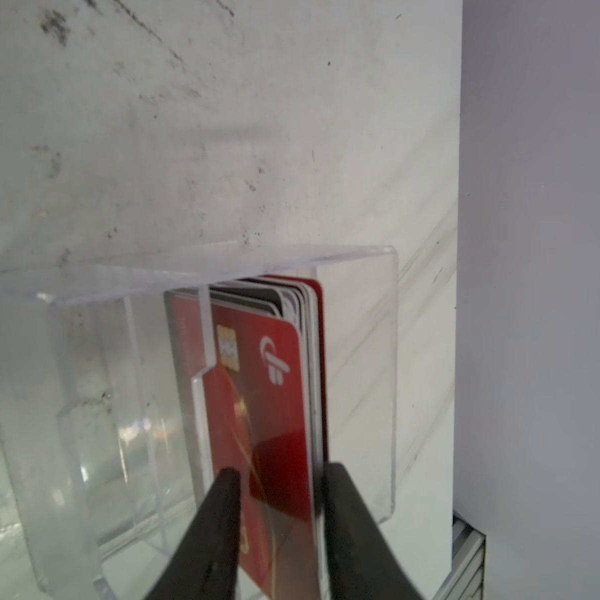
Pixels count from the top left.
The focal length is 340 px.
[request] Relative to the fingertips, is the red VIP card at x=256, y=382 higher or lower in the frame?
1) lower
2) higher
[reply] 2) higher
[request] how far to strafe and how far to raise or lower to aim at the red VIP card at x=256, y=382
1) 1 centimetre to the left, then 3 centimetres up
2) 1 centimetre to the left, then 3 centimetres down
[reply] 1) 1 centimetre to the left, then 3 centimetres up
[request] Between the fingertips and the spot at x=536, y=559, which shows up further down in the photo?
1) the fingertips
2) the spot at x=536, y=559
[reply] 2) the spot at x=536, y=559
